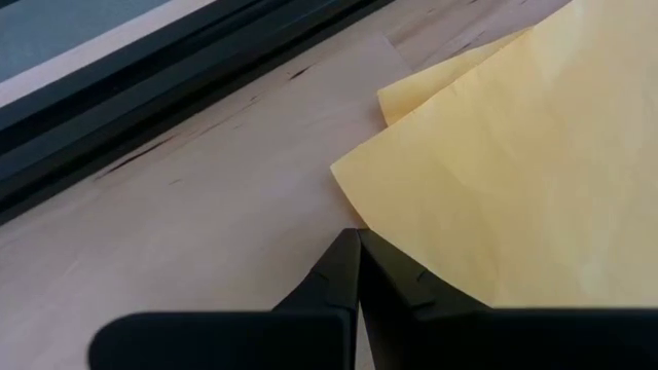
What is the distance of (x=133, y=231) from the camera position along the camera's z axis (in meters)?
0.101

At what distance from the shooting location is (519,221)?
0.117 metres

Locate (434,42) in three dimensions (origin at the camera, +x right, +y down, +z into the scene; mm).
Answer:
(39, -55, 125)

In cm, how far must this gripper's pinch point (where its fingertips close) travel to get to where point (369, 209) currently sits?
1.2

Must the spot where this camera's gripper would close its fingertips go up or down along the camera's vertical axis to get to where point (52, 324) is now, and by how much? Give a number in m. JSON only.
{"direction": "down", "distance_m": 0.020}

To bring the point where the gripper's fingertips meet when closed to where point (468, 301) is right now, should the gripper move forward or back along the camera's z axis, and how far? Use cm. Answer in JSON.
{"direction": "back", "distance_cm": 4.7}

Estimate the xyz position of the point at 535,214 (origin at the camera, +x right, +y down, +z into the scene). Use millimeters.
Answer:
(73, 9, 118)

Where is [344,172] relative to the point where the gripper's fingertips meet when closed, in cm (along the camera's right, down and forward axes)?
(-0.6, -2.5, 0.2)

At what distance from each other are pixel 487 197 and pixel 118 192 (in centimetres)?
12.3

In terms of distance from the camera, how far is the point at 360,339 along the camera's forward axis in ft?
0.332

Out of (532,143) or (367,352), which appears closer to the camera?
(367,352)

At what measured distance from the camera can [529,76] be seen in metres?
0.127

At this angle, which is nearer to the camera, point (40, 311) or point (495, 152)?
point (40, 311)

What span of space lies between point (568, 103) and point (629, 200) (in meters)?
0.042

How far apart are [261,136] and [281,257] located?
0.133 feet

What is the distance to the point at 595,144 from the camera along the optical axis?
0.123 m

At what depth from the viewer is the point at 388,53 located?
123 millimetres

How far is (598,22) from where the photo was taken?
0.133 meters

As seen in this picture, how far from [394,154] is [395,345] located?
6.5 centimetres

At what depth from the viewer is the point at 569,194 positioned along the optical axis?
120mm

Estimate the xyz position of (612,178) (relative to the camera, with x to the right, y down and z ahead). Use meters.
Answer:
(0.104, -0.004, 0.121)

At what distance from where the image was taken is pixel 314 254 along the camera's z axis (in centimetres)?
10.5

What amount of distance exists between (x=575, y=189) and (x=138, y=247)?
0.150 metres
